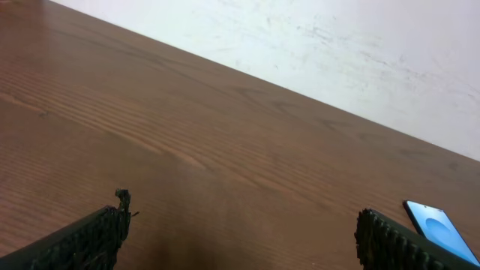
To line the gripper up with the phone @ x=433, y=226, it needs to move 11.4 in right.
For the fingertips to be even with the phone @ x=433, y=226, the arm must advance 7.6 in.
